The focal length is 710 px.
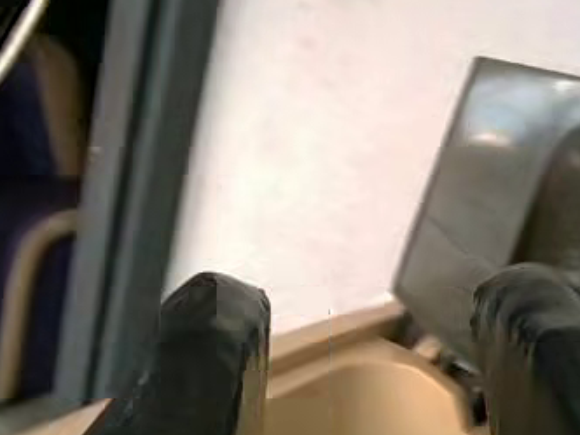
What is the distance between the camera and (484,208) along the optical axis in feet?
1.21

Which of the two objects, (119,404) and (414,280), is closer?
(119,404)

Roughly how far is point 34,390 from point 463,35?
0.65 m

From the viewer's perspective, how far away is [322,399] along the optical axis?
14.10 inches

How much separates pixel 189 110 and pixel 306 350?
0.42 metres

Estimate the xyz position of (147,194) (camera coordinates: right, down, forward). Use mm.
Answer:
(-148, -23, 757)

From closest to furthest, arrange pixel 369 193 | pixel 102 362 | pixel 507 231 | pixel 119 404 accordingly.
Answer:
1. pixel 119 404
2. pixel 507 231
3. pixel 369 193
4. pixel 102 362

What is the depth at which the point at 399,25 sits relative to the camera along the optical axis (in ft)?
1.94

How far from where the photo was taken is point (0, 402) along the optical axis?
87.6cm

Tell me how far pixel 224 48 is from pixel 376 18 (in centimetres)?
16.3

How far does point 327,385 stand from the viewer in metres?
0.36

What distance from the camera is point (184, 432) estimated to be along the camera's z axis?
0.06m

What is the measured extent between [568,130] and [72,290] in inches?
23.56

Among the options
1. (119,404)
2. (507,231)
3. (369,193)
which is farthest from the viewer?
(369,193)

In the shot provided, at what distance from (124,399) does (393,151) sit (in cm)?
54.8

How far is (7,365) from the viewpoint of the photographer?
836 mm

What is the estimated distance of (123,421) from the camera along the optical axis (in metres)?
0.06

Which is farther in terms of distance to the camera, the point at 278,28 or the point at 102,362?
the point at 102,362

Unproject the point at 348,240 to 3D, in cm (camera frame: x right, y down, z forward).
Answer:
(5.3, 2.0, 62.9)

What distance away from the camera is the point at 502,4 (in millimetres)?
524

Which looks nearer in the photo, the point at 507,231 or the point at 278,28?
the point at 507,231

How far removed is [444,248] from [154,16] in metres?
0.46

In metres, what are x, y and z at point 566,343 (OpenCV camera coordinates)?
(0.029, 0.013, 0.071)
